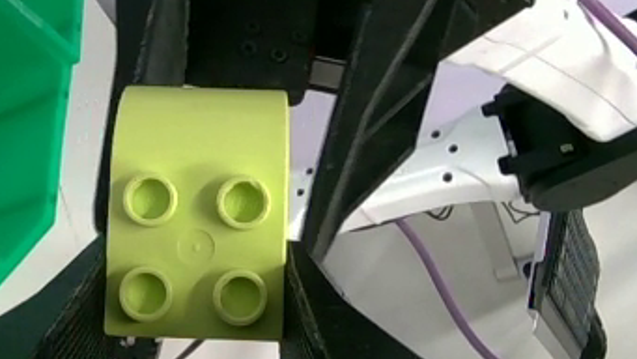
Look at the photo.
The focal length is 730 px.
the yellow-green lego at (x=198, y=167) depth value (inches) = 5.0
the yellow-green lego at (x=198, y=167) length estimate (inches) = 1.7
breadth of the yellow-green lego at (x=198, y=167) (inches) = 1.2
